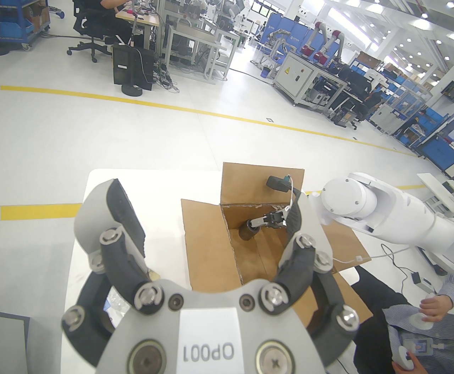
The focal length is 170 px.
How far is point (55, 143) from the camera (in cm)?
129.9
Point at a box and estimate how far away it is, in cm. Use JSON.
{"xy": [222, 262], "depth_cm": 35.6}
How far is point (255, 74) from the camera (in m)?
4.75
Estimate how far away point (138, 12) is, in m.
1.98
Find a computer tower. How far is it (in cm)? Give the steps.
Position in the image: (133, 64)
Endpoints: (113, 63), (153, 70)
Span in pixels = sqrt((153 - 113)**2 + (70 - 63)**2) = 41 px
Actual span ~ 47.0 cm
Distance = focal length * actual span / span in pixels = 170 * 47.0 / 41 = 194.9 cm
